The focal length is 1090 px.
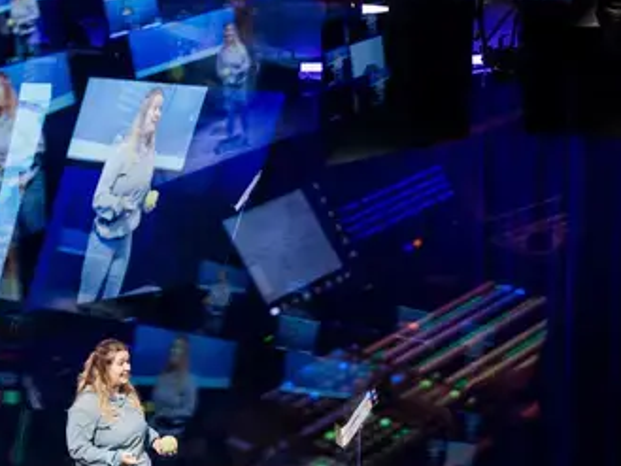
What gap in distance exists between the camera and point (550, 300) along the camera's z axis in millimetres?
7631

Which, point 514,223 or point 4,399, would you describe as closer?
point 4,399

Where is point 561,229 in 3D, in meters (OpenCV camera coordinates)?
(1.70, -0.02, 7.60)

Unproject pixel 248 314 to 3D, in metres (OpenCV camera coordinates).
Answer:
(-0.44, 0.58, 7.75)

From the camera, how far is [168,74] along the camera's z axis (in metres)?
6.67

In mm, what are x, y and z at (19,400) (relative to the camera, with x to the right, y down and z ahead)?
(-1800, 1042, 6621)

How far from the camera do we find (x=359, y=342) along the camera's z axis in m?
7.99

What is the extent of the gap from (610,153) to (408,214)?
1451 mm

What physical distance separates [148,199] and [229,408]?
70.8 inches

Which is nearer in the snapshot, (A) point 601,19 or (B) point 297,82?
(A) point 601,19

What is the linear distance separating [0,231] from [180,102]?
1402 millimetres

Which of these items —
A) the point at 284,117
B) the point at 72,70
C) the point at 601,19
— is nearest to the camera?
the point at 601,19

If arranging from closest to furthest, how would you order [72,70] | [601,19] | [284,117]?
[601,19] < [72,70] < [284,117]

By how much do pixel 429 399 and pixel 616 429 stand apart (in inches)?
50.4

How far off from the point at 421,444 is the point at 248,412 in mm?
1263

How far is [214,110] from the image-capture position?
701 cm

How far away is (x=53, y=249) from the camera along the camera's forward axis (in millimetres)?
6548

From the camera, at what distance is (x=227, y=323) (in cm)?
766

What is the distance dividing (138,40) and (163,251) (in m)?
1.44

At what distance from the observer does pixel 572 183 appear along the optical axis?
24.7 feet

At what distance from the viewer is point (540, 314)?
769 cm

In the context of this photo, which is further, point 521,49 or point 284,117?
point 284,117

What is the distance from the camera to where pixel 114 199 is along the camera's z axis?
6732 mm
